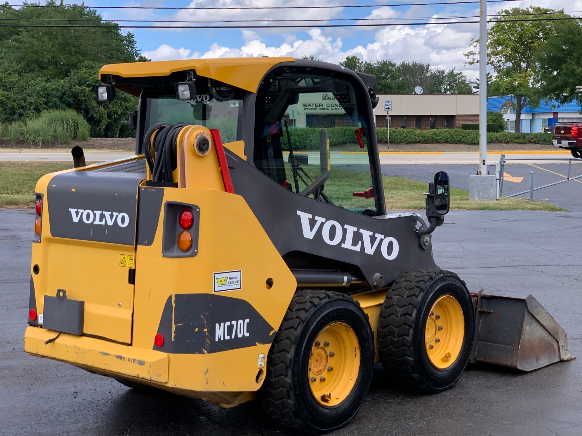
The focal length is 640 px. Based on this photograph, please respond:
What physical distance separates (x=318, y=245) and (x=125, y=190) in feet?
4.30

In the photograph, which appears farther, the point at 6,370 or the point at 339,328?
the point at 6,370

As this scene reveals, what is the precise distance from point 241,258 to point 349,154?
1.49 metres

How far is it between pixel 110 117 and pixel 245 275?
1450 inches

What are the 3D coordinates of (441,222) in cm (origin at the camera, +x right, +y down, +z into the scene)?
(115, 3, 486)

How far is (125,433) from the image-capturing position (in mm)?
4059

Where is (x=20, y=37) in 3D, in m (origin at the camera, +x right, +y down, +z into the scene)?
(-23.18, -15.54, 54.72)

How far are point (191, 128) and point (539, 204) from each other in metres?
17.0

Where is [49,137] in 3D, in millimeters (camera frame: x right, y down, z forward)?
(-11985, -4005, 31625)

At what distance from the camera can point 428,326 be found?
4.84m

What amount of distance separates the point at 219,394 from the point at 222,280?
0.65 metres

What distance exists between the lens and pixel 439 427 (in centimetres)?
420

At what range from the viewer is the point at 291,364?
3748 millimetres

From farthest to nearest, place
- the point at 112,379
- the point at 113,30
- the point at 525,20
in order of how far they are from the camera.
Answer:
the point at 113,30 → the point at 525,20 → the point at 112,379

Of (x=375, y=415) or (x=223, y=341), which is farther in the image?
(x=375, y=415)

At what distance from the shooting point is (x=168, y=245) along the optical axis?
340cm

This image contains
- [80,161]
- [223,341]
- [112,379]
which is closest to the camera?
[223,341]

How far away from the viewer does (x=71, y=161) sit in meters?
23.4

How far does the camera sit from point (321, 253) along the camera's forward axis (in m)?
4.21

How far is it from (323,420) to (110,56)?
179ft

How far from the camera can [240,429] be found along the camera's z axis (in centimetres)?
411

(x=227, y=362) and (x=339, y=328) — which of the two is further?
(x=339, y=328)

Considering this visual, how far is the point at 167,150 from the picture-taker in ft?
11.3
